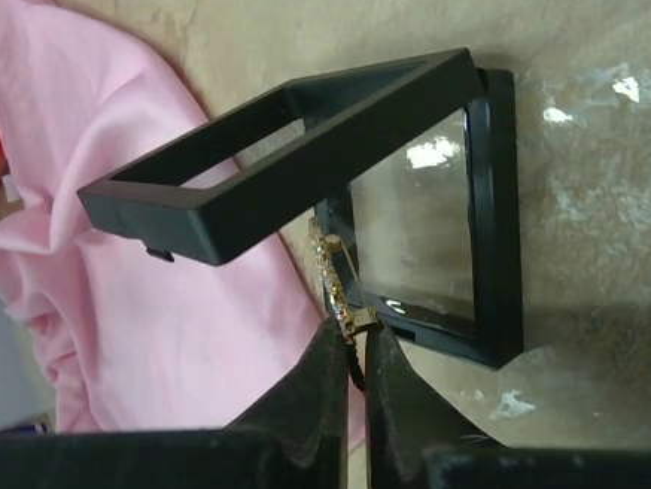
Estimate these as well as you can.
Input: Estimate the true distance between the brooch at pixel (335, 279) and the garment at pixel (133, 134). Spell it out.
Output: Eight inches.
Input: How far from the camera would you say the garment at pixel (133, 134) is? Spell it out.
Output: Twelve inches.
Input: the case at pixel (490, 231) or pixel (598, 38) nearer to camera
Output: Pixel (598, 38).
Input: How far is the brooch at pixel (335, 279) from me, looking through this camera? Spell it out.
Output: Six inches.
